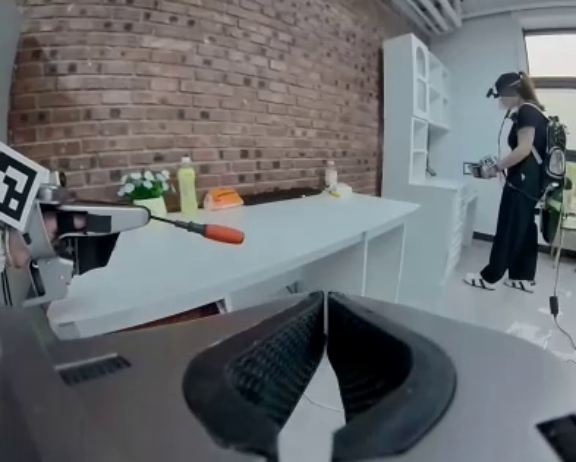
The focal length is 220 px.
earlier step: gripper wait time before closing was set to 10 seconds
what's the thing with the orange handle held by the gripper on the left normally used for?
turning screws
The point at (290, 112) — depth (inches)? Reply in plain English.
I'd say 43.3 in.
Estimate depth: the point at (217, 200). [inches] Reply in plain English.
36.6 in from the camera.
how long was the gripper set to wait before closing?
10 seconds
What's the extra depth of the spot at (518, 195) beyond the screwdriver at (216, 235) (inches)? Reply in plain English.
Roughly 22.8 in farther from the camera.
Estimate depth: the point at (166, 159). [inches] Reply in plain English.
Close to 33.5 in.
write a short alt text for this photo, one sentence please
a gripper's view of a room with a long white counter along a brick wall and someone standing in the background.
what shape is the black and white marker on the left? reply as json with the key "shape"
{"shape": "square"}
